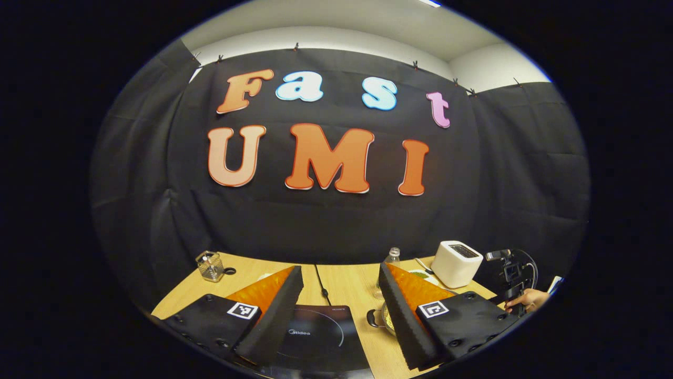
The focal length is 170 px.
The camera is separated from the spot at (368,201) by 26.6 in.
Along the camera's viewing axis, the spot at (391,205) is 27.2 in out.
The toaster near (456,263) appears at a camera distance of 16.8 in.
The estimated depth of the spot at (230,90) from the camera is 22.1 in.
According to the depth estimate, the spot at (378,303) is 15.9 in from the camera.
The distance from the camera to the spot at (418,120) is 26.3 in.
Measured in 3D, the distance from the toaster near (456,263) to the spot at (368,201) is 18.2 in.
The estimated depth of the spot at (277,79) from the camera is 23.2 in.
